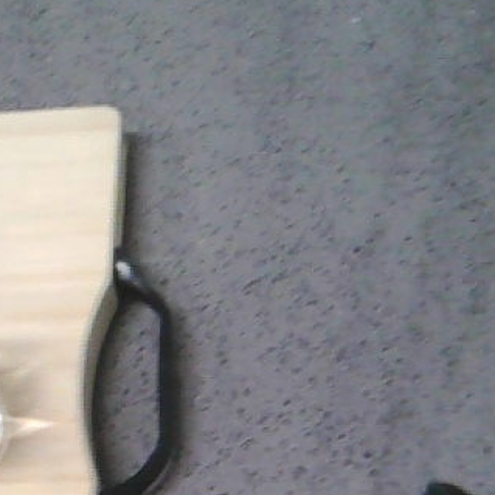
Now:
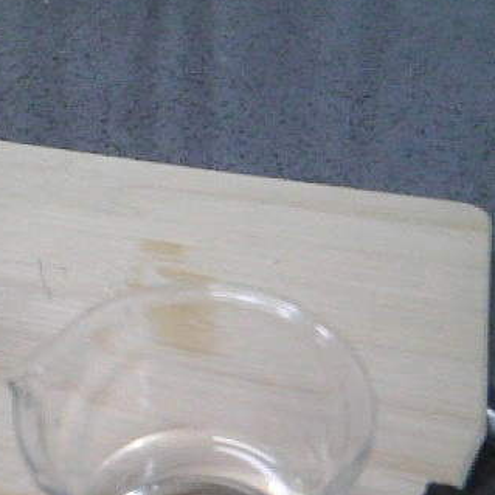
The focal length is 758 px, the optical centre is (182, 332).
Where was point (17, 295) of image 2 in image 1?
out of view
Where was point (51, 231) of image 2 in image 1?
out of view
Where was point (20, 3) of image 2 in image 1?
out of view
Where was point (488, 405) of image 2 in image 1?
[114, 260]
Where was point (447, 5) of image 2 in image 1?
out of view
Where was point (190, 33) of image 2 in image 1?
out of view
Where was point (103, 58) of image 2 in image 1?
out of view
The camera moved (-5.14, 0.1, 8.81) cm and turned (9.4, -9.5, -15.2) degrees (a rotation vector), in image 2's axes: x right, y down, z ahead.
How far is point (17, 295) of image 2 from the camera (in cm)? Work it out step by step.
In image 1: out of view, so can't triangulate
Depth ~ 21.9 cm
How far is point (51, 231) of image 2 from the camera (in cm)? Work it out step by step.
In image 1: out of view, so can't triangulate
Depth ~ 24.4 cm
